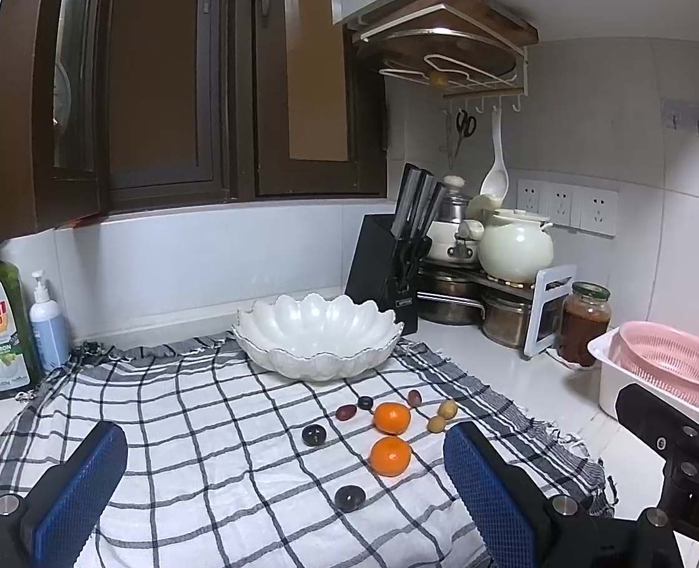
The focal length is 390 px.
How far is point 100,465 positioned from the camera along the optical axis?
77 mm

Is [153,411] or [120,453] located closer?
[120,453]

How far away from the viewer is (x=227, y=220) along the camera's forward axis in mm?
698

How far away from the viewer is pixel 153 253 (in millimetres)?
628

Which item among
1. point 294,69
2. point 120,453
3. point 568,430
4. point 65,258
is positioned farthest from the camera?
point 294,69

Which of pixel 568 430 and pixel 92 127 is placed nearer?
pixel 568 430

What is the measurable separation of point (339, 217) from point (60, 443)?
689 millimetres

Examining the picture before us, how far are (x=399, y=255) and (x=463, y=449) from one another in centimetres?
59.7

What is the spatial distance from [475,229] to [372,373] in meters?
0.305

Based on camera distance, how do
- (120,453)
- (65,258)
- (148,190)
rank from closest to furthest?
(120,453), (65,258), (148,190)

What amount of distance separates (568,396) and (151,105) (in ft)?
3.205

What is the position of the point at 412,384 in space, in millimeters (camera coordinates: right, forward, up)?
(99, 572, -152)

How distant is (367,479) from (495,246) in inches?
19.15

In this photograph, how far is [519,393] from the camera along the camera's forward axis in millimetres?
553

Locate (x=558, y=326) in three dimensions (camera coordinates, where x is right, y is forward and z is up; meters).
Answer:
(0.444, 0.717, -0.077)

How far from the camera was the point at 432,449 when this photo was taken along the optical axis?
1.382 feet

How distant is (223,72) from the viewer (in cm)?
72.7

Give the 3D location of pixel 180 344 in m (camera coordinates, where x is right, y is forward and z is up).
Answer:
(-0.311, 0.655, -0.110)

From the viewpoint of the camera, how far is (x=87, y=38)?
0.434 meters

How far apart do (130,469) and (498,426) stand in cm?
46.3

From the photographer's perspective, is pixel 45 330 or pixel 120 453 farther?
pixel 45 330

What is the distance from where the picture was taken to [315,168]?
85.3 cm

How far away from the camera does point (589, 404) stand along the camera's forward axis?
0.509 m
